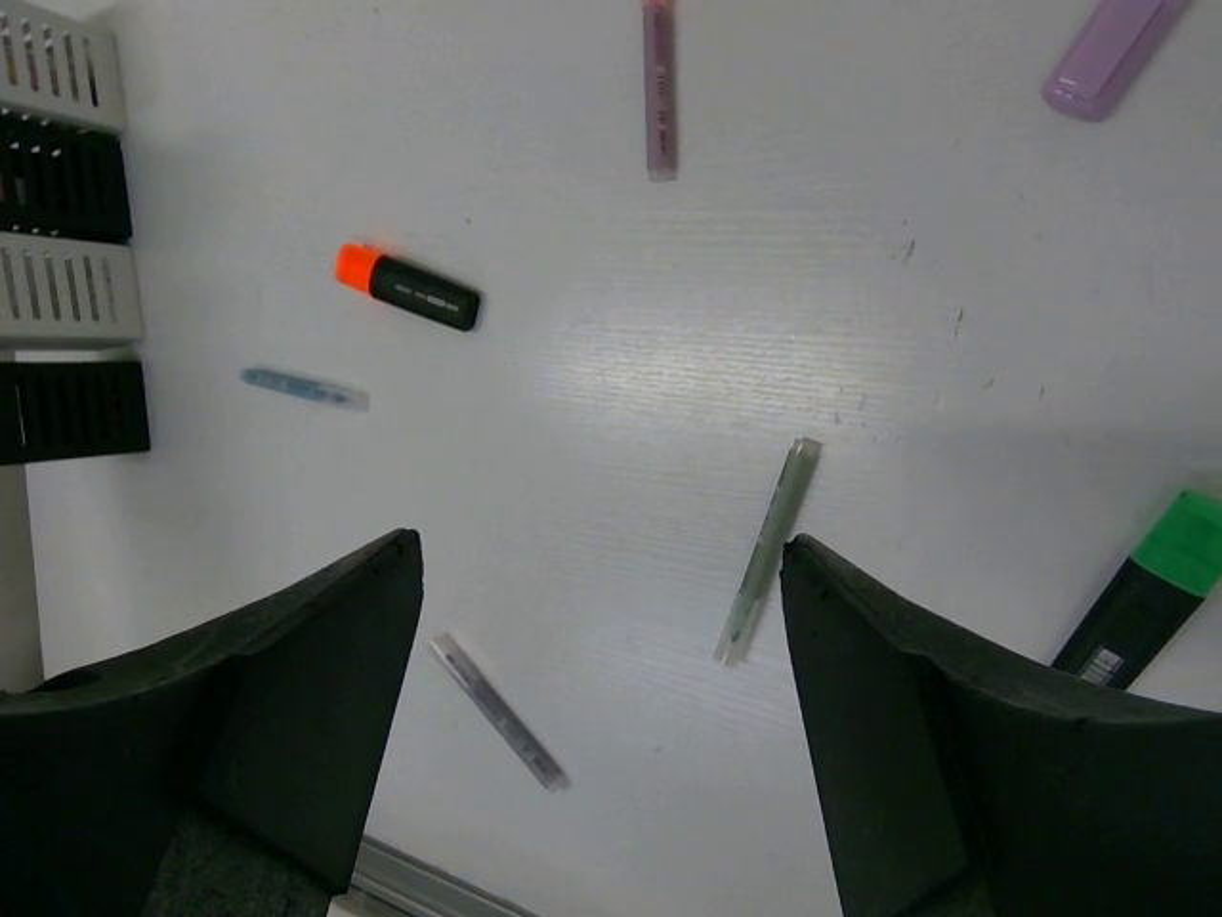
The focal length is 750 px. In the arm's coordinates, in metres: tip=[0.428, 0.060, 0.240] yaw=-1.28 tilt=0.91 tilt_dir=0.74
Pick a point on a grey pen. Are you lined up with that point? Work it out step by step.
Grey pen: pixel (804, 457)
Where the gripper would land if lowered vertically: (856, 461)
Error right in the picture ≈ -0.022 m
Error up in the picture ≈ 0.000 m
Picture right, in the arm's axes = (cos(yaw), sin(yaw)) = (cos(-1.28), sin(-1.28)) = (0.287, -0.958)
Picture up, in the arm's axes = (-sin(yaw), cos(yaw)) = (0.958, 0.287)
Move = error right · picture right + error up · picture up = -0.022 · (0.287, -0.958) + 0.000 · (0.958, 0.287) = (-0.006, 0.021) m
Goal = tip + move = (0.428, 0.060) + (-0.006, 0.021) = (0.422, 0.081) m
Distance to move = √((-0.006)² + 0.021²) = 0.022 m
Lined up (within 0.02 m)? 0.022 ≥ 0.02, so no
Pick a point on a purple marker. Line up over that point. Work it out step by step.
Purple marker: pixel (1121, 33)
Where the gripper would land if lowered vertically: (856, 461)
Error right in the picture ≈ 0.096 m
Error up in the picture ≈ 0.162 m
Picture right, in the arm's axes = (cos(yaw), sin(yaw)) = (cos(-1.28), sin(-1.28)) = (0.287, -0.958)
Picture up, in the arm's axes = (-sin(yaw), cos(yaw)) = (0.958, 0.287)
Move = error right · picture right + error up · picture up = 0.096 · (0.287, -0.958) + 0.162 · (0.958, 0.287) = (0.183, -0.045) m
Goal = tip + move = (0.428, 0.060) + (0.183, -0.045) = (0.611, 0.015) m
Distance to move = √(0.183² + (-0.045)²) = 0.188 m
Lined up before the move (within 0.02 m)? 0.188 ≥ 0.02, so no
